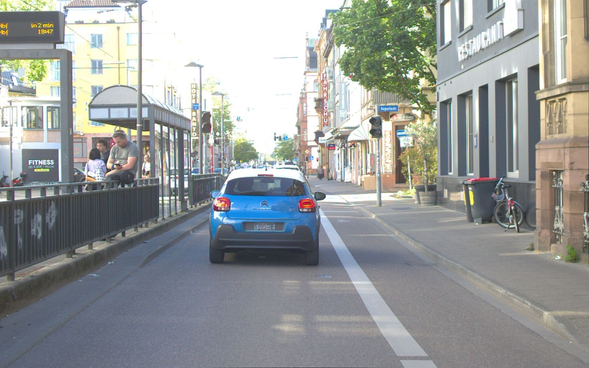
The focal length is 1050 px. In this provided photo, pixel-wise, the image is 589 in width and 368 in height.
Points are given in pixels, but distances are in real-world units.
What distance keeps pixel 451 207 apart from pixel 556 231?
40.4 feet

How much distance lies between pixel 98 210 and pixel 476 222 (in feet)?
35.6

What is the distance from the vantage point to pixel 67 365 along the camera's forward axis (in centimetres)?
812

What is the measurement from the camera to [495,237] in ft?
64.0

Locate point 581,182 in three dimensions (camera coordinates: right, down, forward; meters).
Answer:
(4.20, 0.03, 15.27)

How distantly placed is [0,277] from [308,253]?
6.51 meters

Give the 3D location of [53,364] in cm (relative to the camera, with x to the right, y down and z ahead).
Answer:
(-186, 142, 818)

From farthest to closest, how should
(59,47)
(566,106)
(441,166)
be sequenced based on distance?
(441,166) → (566,106) → (59,47)

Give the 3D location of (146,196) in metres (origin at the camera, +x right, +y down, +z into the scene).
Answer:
(-2.73, 0.30, 19.70)

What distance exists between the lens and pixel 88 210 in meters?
14.3

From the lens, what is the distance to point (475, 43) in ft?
94.9

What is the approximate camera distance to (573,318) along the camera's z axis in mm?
10212

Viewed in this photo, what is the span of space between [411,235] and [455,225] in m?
1.69

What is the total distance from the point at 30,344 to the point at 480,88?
22878 mm

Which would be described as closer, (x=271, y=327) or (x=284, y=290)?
(x=271, y=327)

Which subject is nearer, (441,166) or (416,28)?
(441,166)

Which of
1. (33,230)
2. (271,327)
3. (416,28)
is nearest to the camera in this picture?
(271,327)

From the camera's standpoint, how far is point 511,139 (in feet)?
82.5

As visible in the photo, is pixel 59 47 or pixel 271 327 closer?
pixel 271 327

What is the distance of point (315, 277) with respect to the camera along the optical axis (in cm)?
1433

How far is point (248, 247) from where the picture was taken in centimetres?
1545

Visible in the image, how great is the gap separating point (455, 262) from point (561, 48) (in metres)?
3.91

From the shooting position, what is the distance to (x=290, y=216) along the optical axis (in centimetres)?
1536
